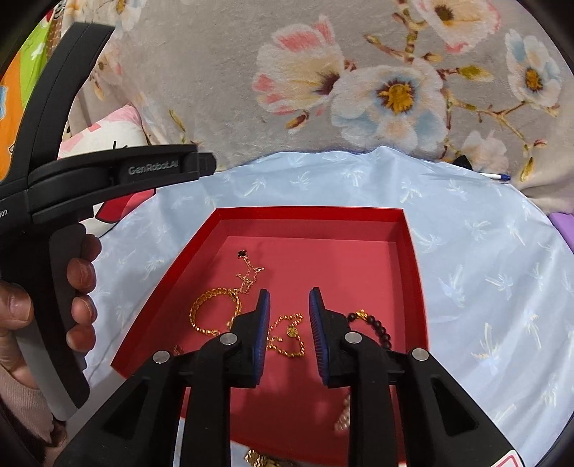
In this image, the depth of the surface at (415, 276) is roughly 0.166 m.
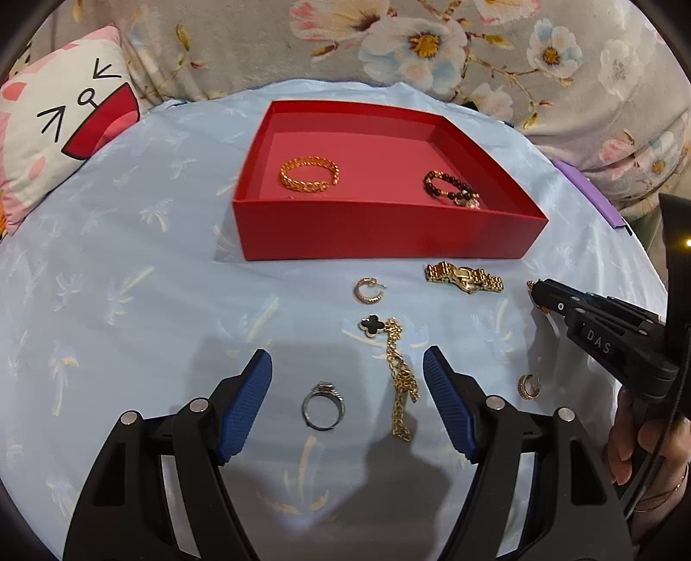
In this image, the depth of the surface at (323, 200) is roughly 0.141 m.
